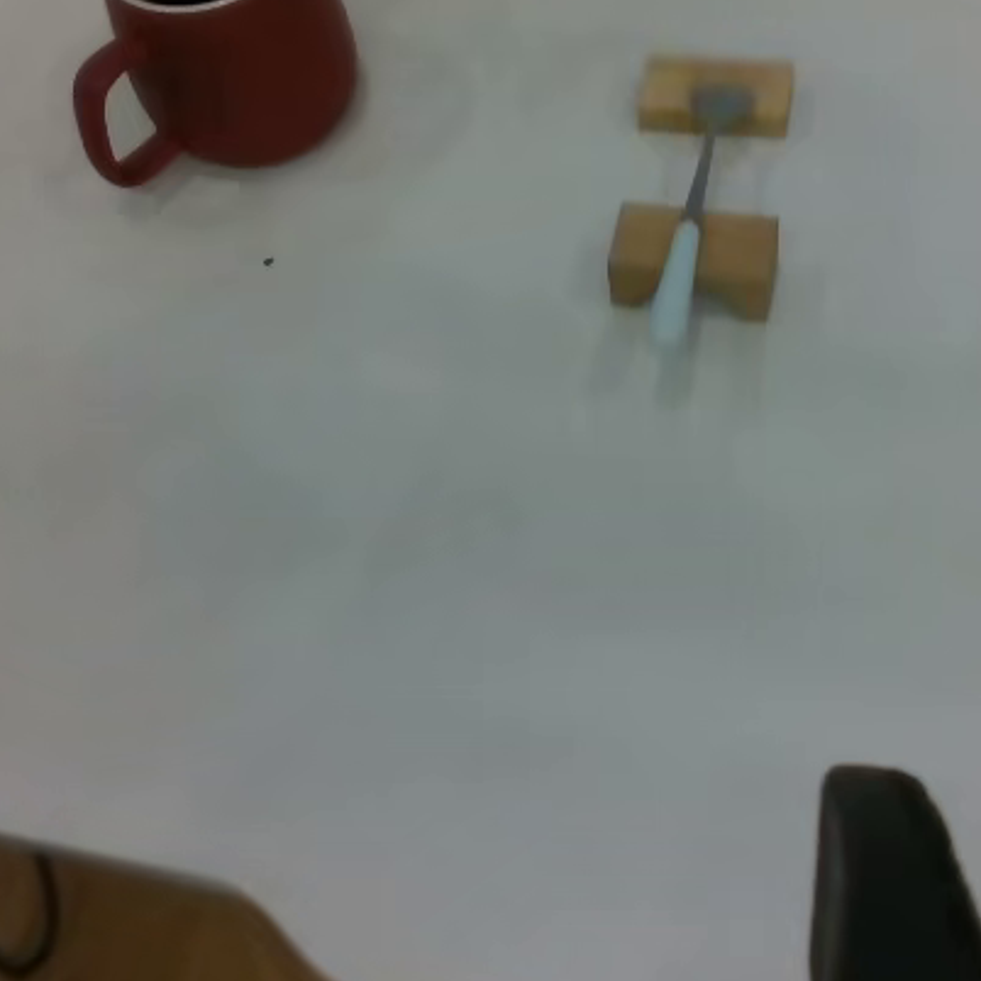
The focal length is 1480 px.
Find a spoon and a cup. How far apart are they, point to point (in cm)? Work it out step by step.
Spoon: pixel (684, 228), depth: about 54.6 cm
Cup: pixel (223, 35), depth: about 56.2 cm
Difference in the image plane: about 18.8 cm
Depth difference = 56.2 - 54.6 = 1.6 cm
Straight-line distance = sqrt(difference in the image plane^2 + depth difference^2) = sqrt(18.8^2 + 1.6^2) = 18.9 cm
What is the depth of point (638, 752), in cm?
48.1
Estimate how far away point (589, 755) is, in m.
0.482
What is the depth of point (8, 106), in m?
0.648
